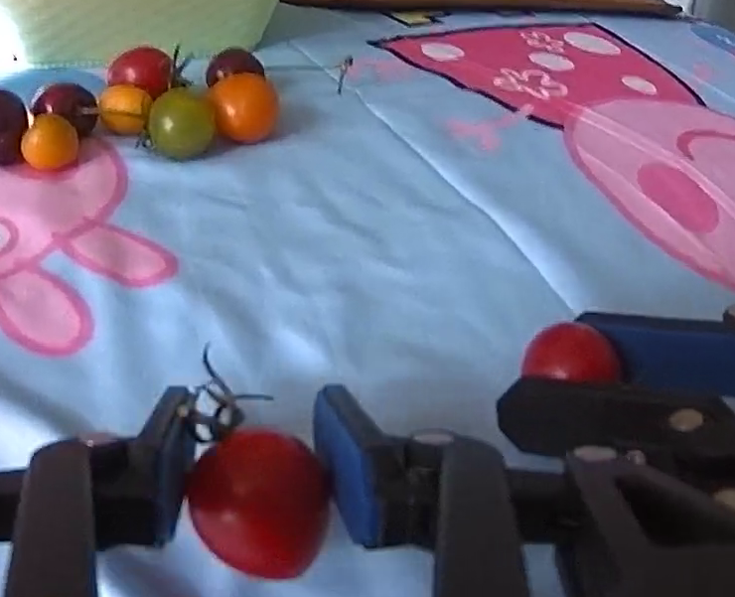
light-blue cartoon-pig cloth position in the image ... (x=349, y=234)
